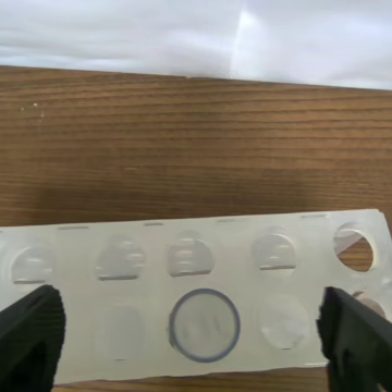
[request] my fingertips and the rack at [128, 261], less than 2 cm apart? (Y/N)
[reply] N
